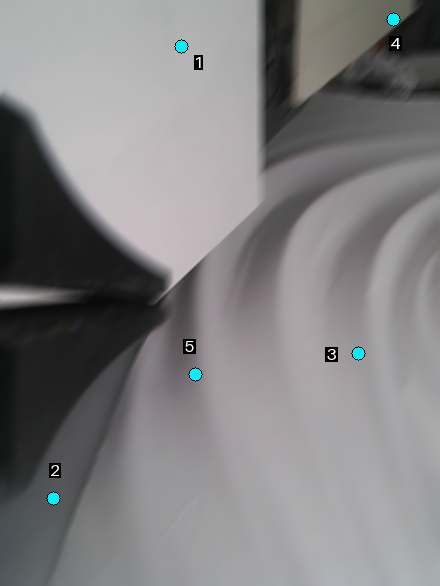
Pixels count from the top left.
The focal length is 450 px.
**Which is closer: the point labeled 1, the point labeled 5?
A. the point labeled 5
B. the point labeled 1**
B

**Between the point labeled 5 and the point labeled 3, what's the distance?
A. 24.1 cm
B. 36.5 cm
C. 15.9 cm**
B

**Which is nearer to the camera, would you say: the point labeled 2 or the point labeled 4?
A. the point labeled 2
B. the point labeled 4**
A

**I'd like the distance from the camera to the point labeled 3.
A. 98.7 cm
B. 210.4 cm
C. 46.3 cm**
A

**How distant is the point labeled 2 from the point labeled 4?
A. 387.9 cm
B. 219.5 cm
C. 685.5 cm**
B

